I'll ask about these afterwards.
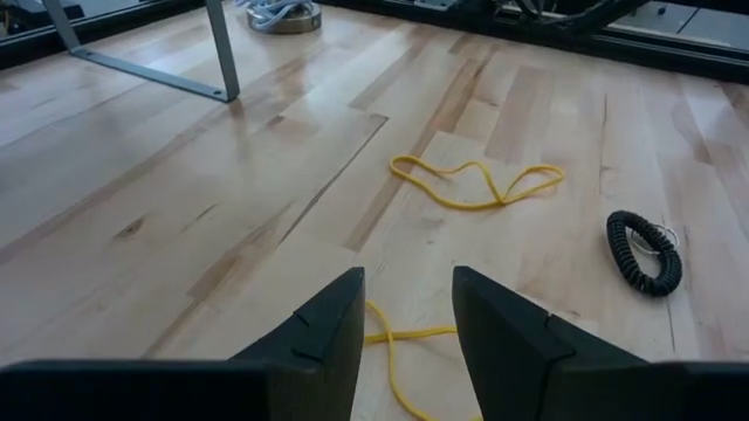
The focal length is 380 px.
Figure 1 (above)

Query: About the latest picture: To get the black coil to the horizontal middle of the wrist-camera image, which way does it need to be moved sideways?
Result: left
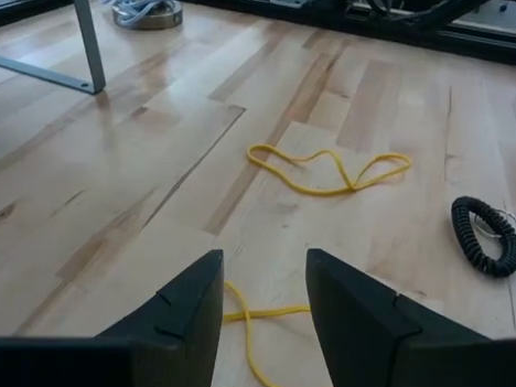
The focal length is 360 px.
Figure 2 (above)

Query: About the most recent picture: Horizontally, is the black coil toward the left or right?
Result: right
